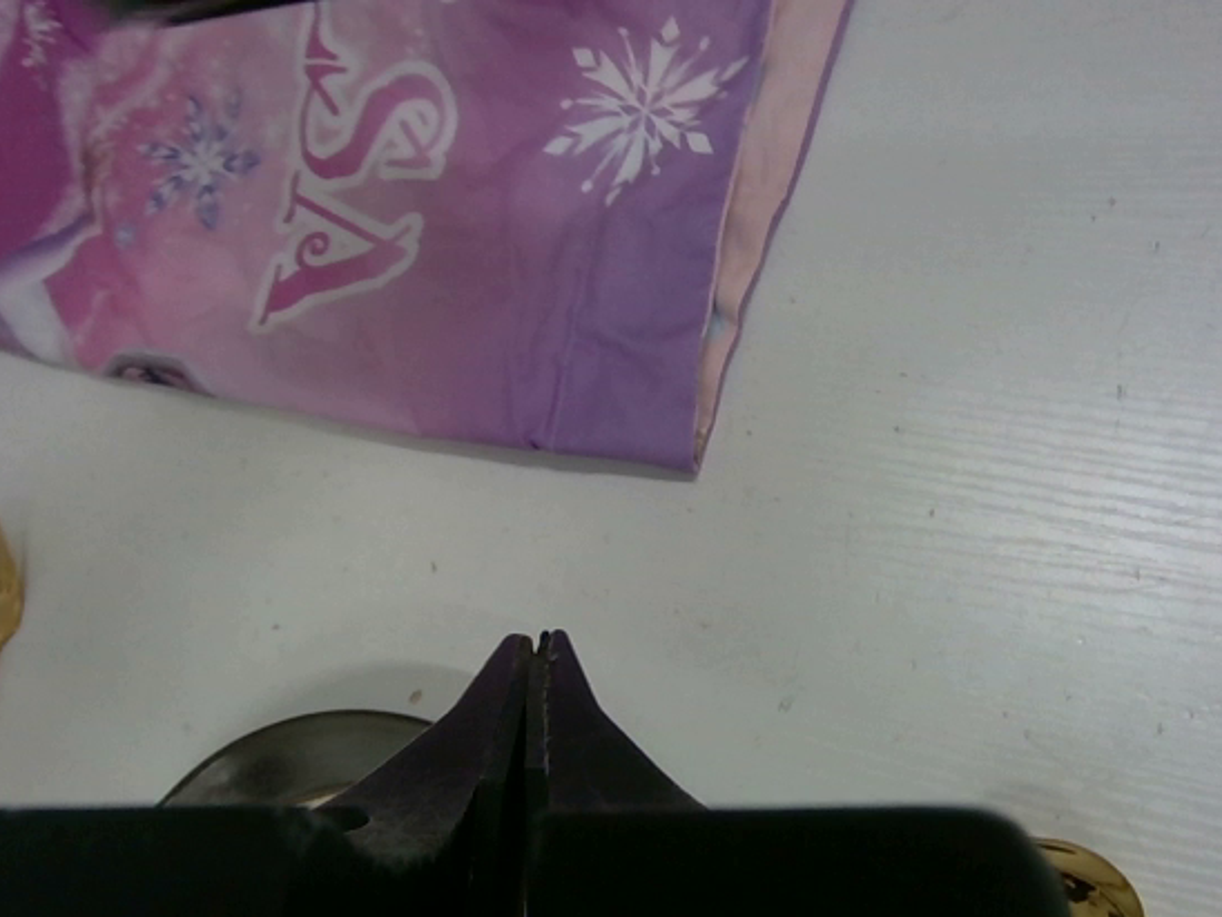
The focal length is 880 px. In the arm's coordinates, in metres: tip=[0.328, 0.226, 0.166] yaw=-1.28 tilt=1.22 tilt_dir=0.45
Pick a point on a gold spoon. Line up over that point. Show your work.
Gold spoon: pixel (1107, 913)
Where the gripper would land: (716, 723)
Error right in the image ≈ 0.092 m
Error up in the image ≈ -0.049 m
Image right, in the arm's axes = (cos(yaw), sin(yaw)) = (cos(-1.28), sin(-1.28)) = (0.287, -0.958)
Image up, in the arm's axes = (-sin(yaw), cos(yaw)) = (0.958, 0.287)
Move = error right × image right + error up × image up = 0.092 × (0.287, -0.958) + (-0.049) × (0.958, 0.287) = (-0.021, -0.102) m
Goal = tip + move = (0.328, 0.226) + (-0.021, -0.102) = (0.307, 0.124) m
Length of the move = √((-0.021)² + (-0.102)²) = 0.104 m
Lined up before the move (within 0.02 m)? 0.104 ≥ 0.02, so no
